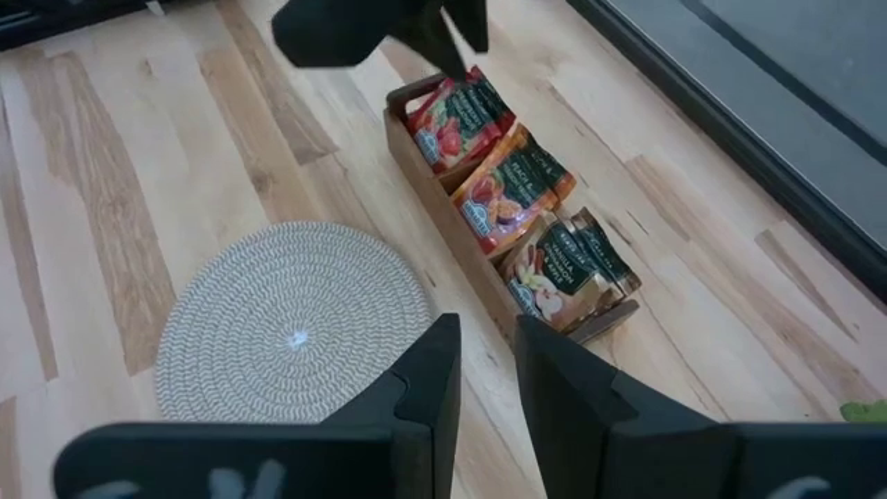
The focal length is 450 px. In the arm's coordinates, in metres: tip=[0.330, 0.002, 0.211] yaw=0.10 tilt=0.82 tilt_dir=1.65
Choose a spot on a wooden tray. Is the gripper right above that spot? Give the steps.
Wooden tray: at (433, 187)
Spot straight below the gripper: (452, 423)
Gap right in the image: about -0.015 m
Gap up in the image: about 0.168 m
Image right, in the arm's axes = (cos(yaw), sin(yaw)) = (cos(0.10), sin(0.10)) = (0.995, 0.100)
Image up, in the arm's axes = (-sin(yaw), cos(yaw)) = (-0.100, 0.995)
Move = gap right * image right + gap up * image up = -0.015 * (0.995, 0.100) + 0.168 * (-0.100, 0.995) = (-0.032, 0.166) m
Target = tip + move = (0.330, 0.002) + (-0.032, 0.166) = (0.298, 0.168) m
Distance to move = sqrt((-0.032)^2 + 0.166^2) = 0.169 m
Lined up (within 0.02 m)? 0.169 >= 0.02, so no
